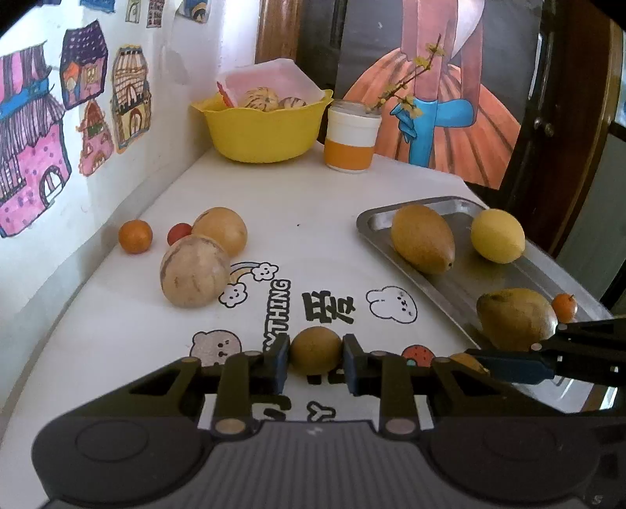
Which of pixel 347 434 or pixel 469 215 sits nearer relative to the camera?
pixel 347 434

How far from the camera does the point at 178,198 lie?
12.33 inches

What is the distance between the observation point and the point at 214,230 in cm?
21.3

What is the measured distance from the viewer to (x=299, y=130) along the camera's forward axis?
0.373 meters

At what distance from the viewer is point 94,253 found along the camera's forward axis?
0.654 feet

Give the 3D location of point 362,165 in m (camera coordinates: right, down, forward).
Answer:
(0.073, -0.165, 0.430)

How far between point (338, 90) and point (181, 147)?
49.1 centimetres

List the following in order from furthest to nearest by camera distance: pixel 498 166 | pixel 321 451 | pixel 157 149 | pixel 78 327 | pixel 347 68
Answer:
1. pixel 498 166
2. pixel 347 68
3. pixel 157 149
4. pixel 78 327
5. pixel 321 451

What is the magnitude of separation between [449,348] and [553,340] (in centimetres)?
7.8

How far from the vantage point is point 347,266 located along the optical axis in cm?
24.9

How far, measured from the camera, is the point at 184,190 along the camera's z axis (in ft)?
1.093

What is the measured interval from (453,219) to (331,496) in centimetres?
36.4

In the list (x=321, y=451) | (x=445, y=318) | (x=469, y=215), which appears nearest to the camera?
(x=321, y=451)

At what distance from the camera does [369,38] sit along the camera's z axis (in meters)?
0.557

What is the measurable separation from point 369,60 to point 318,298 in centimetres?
69.6

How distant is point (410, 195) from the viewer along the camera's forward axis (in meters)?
0.395

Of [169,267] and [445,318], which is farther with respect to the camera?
[445,318]

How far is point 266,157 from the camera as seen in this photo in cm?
39.3

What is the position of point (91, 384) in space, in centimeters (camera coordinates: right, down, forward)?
(-13.4, 6.8, 12.5)

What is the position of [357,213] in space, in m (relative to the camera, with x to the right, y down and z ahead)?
(0.048, -0.066, 0.328)

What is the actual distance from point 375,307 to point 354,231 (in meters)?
0.107

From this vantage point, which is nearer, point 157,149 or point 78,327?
point 78,327

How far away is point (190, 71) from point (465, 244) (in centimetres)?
44.1
